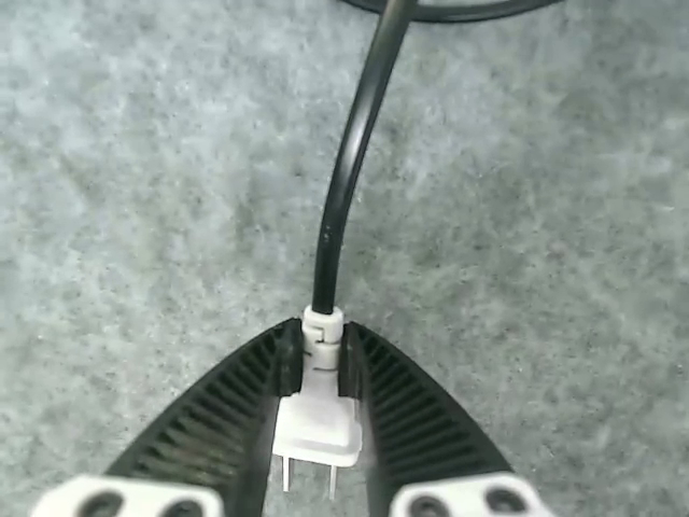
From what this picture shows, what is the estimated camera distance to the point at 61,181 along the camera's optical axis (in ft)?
0.403

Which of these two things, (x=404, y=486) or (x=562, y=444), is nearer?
(x=404, y=486)

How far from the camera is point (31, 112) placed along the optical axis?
0.119m

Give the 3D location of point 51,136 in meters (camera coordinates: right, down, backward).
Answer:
(-0.075, -0.030, -0.120)

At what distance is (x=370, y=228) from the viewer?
129 mm

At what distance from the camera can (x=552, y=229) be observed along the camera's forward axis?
13.2 centimetres

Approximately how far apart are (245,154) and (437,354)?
7.5 cm

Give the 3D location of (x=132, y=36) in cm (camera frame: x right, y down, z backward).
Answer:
(-5.3, -5.4, -11.7)

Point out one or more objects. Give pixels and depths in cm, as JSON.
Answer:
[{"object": "two-prong plug", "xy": [318, 423], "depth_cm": 12.5}]

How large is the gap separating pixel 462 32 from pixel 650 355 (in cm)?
10.5

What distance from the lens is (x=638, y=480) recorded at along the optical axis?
149 millimetres

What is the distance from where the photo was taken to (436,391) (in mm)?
101

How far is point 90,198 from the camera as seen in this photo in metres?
0.124

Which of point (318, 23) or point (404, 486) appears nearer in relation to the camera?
point (404, 486)

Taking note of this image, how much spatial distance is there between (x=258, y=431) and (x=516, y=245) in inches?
3.25

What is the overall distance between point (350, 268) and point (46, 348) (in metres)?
0.084

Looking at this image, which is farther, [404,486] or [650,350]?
[650,350]

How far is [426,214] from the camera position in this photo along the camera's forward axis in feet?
0.424
